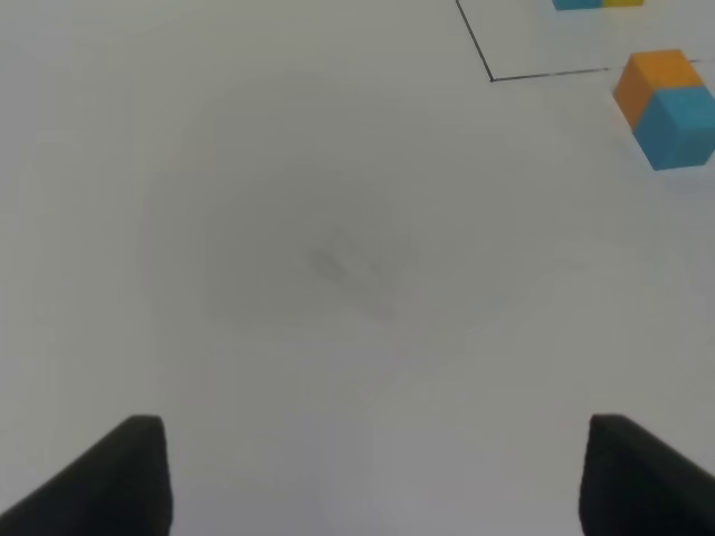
[INFO] farther object (the spot at column 535, row 82 | the spot at column 695, row 446): the spot at column 535, row 82
[INFO] camera range to the spot at column 323, row 498: 34.7 centimeters
[INFO] the spot at column 556, row 83 range from camera: 53.5 centimeters
[INFO] camera depth of the spot at column 683, row 21: 58.5 centimeters
[INFO] camera depth of the spot at column 259, row 193: 45.9 centimeters
[INFO] the spot at column 202, row 350 distance from viewpoint: 39.2 centimeters
[INFO] the spot at column 556, row 83 to the spot at column 259, row 193 dist: 25.3 centimeters
[INFO] the spot at column 695, row 446 distance from the spot at column 202, row 350: 27.6 centimeters
